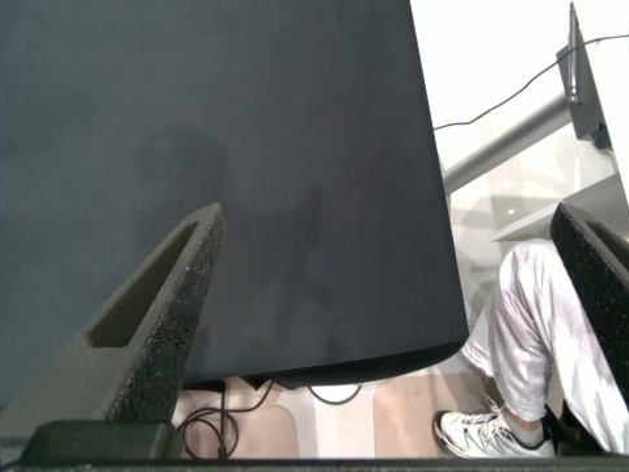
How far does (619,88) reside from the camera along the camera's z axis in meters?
0.561

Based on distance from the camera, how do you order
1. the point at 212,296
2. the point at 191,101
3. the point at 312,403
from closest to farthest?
the point at 212,296, the point at 191,101, the point at 312,403

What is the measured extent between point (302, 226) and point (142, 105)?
15.7 centimetres

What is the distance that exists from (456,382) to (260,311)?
95.0 centimetres

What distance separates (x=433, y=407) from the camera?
1.079m

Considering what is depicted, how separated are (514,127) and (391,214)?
54.9 cm

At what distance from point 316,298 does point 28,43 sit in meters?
0.288

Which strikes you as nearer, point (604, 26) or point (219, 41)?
point (219, 41)

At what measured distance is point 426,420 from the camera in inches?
41.93

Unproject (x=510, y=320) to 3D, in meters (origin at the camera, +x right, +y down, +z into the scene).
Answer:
(0.382, 0.165, 0.799)

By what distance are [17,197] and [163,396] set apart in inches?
11.15

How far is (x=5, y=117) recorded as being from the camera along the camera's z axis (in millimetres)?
315

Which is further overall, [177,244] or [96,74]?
[96,74]

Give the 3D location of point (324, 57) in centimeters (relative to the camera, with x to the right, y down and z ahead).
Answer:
(1.0, -17.1, 40.7)

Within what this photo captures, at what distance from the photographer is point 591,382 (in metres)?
0.684

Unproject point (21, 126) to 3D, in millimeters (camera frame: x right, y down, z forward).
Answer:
(-206, -77, 316)

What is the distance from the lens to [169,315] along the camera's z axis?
0.289 feet

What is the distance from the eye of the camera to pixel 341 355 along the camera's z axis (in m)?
0.345

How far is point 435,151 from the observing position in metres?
0.420

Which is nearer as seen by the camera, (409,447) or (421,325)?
(421,325)

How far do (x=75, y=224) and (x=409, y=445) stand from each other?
38.78 inches

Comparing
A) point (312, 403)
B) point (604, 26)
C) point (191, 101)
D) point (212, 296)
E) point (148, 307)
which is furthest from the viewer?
point (312, 403)

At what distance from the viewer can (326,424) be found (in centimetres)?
100.0
